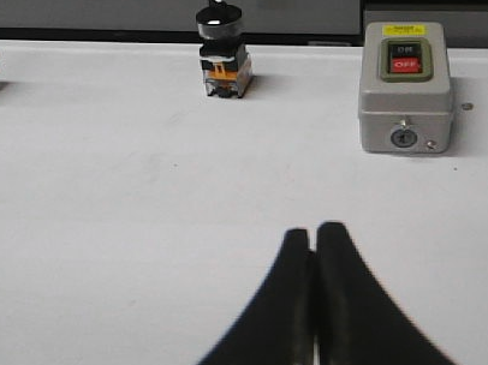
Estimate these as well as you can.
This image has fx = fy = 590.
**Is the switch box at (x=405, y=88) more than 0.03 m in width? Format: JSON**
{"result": true}

